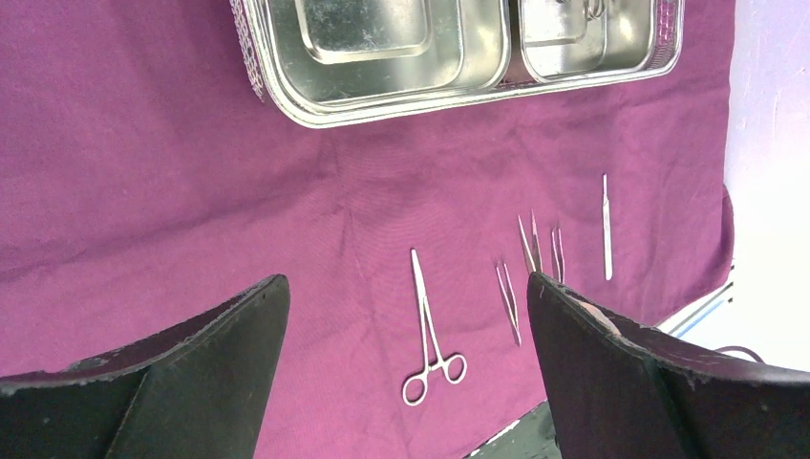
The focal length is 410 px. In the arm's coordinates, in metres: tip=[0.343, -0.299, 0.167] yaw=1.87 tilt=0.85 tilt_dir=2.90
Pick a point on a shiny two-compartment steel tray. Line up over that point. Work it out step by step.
Shiny two-compartment steel tray: at (355, 61)
Spot straight below the gripper: (295, 223)
Offset right in the picture ≈ 0.043 m
Offset up in the picture ≈ 0.105 m
Picture right, in the arm's axes = (cos(yaw), sin(yaw)) = (cos(1.87), sin(1.87)) = (-0.295, 0.956)
Picture up, in the arm's axes = (-sin(yaw), cos(yaw)) = (-0.956, -0.295)
Move = offset right * picture right + offset up * picture up = 0.043 * (-0.295, 0.956) + 0.105 * (-0.956, -0.295) = (-0.113, 0.010) m
Goal = tip + move = (0.343, -0.299) + (-0.113, 0.010) = (0.230, -0.289) m
Distance to move = sqrt((-0.113)^2 + 0.010^2) = 0.113 m
Lined up before the move (within 0.02 m)? 0.113 >= 0.02, so no
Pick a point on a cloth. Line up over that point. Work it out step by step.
Cloth: at (176, 195)
Spot straight below the gripper: (295, 223)
Offset right in the picture ≈ -0.068 m
Offset up in the picture ≈ 0.023 m
Picture right, in the arm's axes = (cos(yaw), sin(yaw)) = (cos(1.87), sin(1.87)) = (-0.295, 0.956)
Picture up, in the arm's axes = (-sin(yaw), cos(yaw)) = (-0.956, -0.295)
Move = offset right * picture right + offset up * picture up = -0.068 * (-0.295, 0.956) + 0.023 * (-0.956, -0.295) = (-0.002, -0.072) m
Goal = tip + move = (0.343, -0.299) + (-0.002, -0.072) = (0.341, -0.371) m
Distance to move = sqrt((-0.002)^2 + (-0.072)^2) = 0.072 m
Lined up before the move (within 0.02 m)? 0.072 >= 0.02, so no
